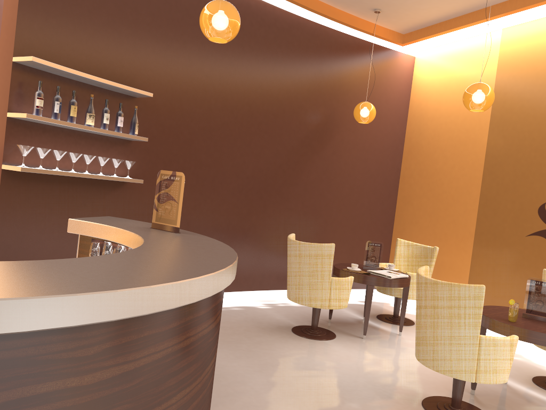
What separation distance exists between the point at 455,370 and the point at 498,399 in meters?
0.99

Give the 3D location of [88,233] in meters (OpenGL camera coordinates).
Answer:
(-1.28, -0.20, -3.27)

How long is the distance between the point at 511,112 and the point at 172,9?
13.9 ft

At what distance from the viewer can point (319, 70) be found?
657 cm

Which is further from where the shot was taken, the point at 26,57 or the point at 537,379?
the point at 537,379

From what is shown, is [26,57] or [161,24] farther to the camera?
[161,24]

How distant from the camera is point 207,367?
2202 millimetres

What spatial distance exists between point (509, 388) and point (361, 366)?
128 cm

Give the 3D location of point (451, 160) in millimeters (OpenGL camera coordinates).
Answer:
(2504, 623, -6620)

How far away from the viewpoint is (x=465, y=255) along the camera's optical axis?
6.28 meters

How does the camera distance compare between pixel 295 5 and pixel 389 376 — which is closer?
pixel 389 376

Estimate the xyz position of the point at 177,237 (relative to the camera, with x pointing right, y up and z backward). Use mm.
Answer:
(-598, -206, -2972)

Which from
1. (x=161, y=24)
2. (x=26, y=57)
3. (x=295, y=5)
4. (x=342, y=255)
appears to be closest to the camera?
(x=26, y=57)

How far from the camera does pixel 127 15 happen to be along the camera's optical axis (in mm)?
4675

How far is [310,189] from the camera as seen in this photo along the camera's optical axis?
667 cm

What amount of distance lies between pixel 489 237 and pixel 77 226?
4.92 meters

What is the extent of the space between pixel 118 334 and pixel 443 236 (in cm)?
582

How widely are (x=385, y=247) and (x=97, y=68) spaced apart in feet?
16.3

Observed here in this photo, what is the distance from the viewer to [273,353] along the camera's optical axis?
4291mm

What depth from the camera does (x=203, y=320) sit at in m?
2.07

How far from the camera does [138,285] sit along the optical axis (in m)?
1.59

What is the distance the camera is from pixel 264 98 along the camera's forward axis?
20.0 feet

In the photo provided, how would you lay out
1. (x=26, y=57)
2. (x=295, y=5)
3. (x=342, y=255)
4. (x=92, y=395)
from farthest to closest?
(x=342, y=255) > (x=295, y=5) > (x=26, y=57) > (x=92, y=395)
